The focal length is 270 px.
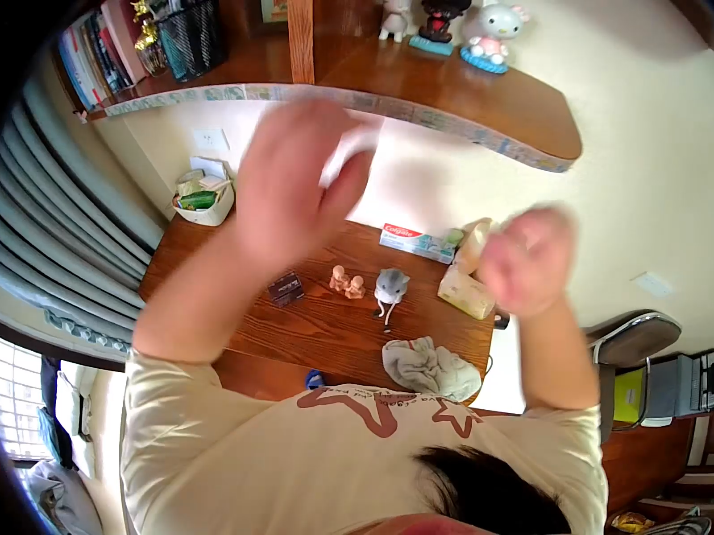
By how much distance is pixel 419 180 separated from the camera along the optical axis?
56.2cm

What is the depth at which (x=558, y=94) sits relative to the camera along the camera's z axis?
0.768 ft

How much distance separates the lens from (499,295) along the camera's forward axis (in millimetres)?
206

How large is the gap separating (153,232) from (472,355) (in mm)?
1110

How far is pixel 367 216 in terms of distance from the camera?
77.3 cm

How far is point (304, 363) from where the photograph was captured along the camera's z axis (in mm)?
640

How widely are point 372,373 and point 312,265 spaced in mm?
322

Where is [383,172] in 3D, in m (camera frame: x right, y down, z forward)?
(0.055, -0.214, 0.589)

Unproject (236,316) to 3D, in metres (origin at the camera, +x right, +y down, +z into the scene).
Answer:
(-0.113, 0.043, 0.234)

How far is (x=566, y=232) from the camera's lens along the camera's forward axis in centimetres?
15.6

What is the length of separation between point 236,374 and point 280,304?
930mm

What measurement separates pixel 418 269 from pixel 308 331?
333 mm

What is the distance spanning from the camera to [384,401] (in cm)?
32.8

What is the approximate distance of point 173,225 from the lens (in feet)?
2.560

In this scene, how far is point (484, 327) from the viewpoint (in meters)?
0.660

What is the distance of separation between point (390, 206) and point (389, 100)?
517 mm

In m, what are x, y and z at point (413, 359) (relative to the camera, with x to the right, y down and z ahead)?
(0.129, 0.214, 0.599)
